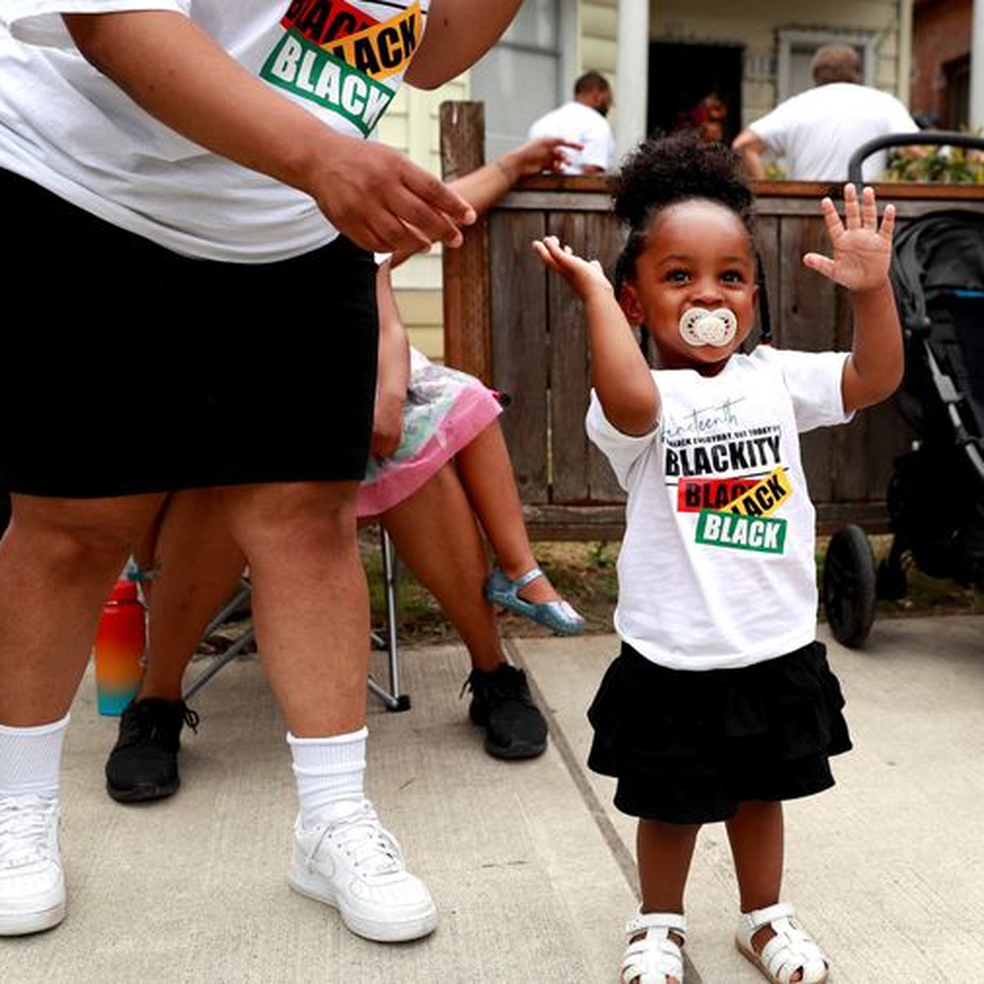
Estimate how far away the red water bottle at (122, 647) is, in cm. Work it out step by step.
Edges: (127, 577), (112, 717)
Physical size ≈ 30.9 cm
Apparent size = √((127 - 112)² + (717 - 577)²) = 141 px
Focal length ≈ 1380 px
Distance = focal length × physical size / apparent size = 1380 × 30.9 / 141 = 302.4 cm
